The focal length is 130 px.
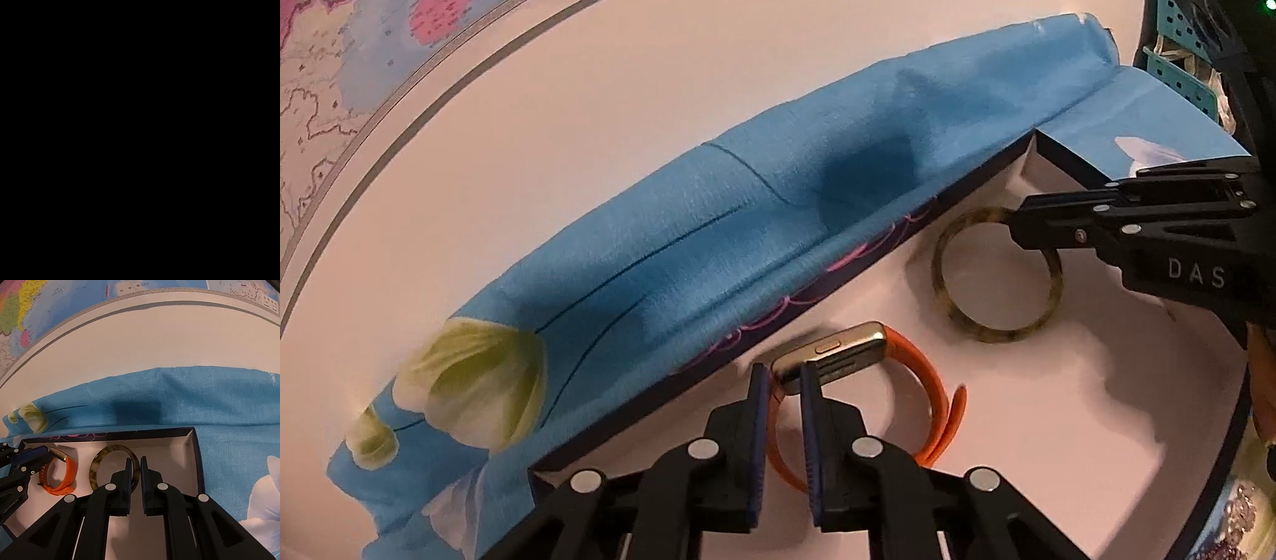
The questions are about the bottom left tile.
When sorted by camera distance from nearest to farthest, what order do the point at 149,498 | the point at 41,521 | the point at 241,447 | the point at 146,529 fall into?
1. the point at 41,521
2. the point at 149,498
3. the point at 146,529
4. the point at 241,447

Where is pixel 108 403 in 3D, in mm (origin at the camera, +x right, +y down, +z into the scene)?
(-48, -26, 198)

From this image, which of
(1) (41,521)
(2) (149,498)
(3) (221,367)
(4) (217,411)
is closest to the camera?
(1) (41,521)

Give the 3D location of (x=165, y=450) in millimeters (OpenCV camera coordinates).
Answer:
(28, 33, 141)

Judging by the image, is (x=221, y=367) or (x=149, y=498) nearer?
(x=149, y=498)

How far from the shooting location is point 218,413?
17.4cm

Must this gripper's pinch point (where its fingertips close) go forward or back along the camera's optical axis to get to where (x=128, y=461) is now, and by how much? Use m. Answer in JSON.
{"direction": "back", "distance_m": 0.021}

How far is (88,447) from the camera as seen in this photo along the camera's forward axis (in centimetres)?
15.7

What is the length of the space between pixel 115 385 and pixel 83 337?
0.09 meters

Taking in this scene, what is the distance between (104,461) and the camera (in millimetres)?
147

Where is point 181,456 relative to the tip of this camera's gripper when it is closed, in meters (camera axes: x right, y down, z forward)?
(0.049, -0.007, 0.008)

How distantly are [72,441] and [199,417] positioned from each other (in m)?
0.18

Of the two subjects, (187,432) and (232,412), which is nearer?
(187,432)

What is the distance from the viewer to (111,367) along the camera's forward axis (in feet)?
0.60

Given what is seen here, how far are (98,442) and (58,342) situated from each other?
0.541 feet

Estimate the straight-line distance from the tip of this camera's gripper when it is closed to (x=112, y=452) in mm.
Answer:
39

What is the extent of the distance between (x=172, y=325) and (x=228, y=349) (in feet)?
0.28

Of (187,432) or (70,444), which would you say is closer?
(187,432)

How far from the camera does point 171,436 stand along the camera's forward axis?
13.2cm

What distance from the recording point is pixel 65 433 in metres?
0.16

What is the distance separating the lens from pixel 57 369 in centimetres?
18.6

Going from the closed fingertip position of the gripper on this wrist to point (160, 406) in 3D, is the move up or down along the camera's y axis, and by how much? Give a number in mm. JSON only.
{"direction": "up", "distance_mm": 65}

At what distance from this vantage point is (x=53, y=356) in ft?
0.54

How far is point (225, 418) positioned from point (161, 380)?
108 mm

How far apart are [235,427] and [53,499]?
10.18 inches

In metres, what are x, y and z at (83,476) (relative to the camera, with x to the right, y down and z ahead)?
(-0.070, 0.069, 0.141)

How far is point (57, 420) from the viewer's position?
9.78 inches
